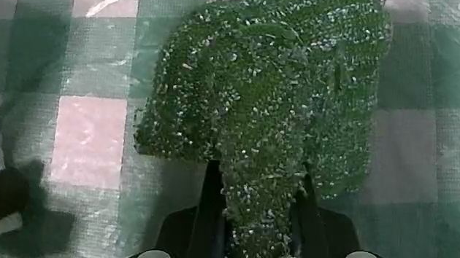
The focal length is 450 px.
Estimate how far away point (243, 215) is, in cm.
9.2
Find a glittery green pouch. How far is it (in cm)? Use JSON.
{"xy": [264, 84], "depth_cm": 10.5}
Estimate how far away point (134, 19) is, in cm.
17.8
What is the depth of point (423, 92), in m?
0.162
